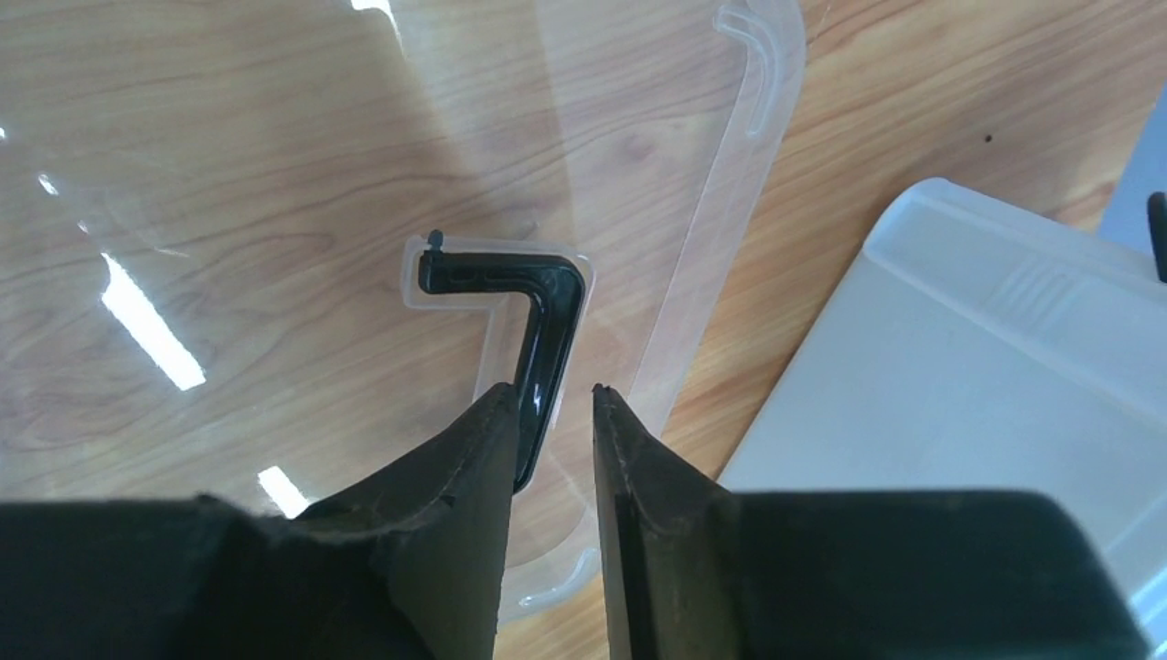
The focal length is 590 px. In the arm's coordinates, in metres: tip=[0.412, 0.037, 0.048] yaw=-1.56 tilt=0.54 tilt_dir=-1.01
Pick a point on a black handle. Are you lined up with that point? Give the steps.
Black handle: pixel (541, 275)
Going straight down, the gripper lands at: (529, 363)
Error right in the picture ≈ 0.006 m
Error up in the picture ≈ 0.024 m
Picture right, in the arm's axes = (cos(yaw), sin(yaw)) = (cos(-1.56), sin(-1.56)) = (0.011, -1.000)
Picture up, in the arm's axes = (-sin(yaw), cos(yaw)) = (1.000, 0.011)
Move = error right × picture right + error up × picture up = 0.006 × (0.011, -1.000) + 0.024 × (1.000, 0.011) = (0.024, -0.006) m
Goal = tip + move = (0.412, 0.037) + (0.024, -0.006) = (0.436, 0.031) m
Distance to move = √(0.024² + (-0.006)²) = 0.025 m
Lined up (within 0.02 m)? 0.025 ≥ 0.02, so no
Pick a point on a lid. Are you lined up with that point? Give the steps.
Lid: pixel (249, 143)
Going straight down, the gripper lands at: (529, 363)
Error right in the picture ≈ -0.050 m
Error up in the picture ≈ 0.065 m
Picture right, in the arm's axes = (cos(yaw), sin(yaw)) = (cos(-1.56), sin(-1.56)) = (0.011, -1.000)
Picture up, in the arm's axes = (-sin(yaw), cos(yaw)) = (1.000, 0.011)
Move = error right × picture right + error up × picture up = -0.050 × (0.011, -1.000) + 0.065 × (1.000, 0.011) = (0.064, 0.051) m
Goal = tip + move = (0.412, 0.037) + (0.064, 0.051) = (0.476, 0.088) m
Distance to move = √(0.064² + 0.051²) = 0.082 m
Lined up (within 0.02 m)? 0.082 ≥ 0.02, so no
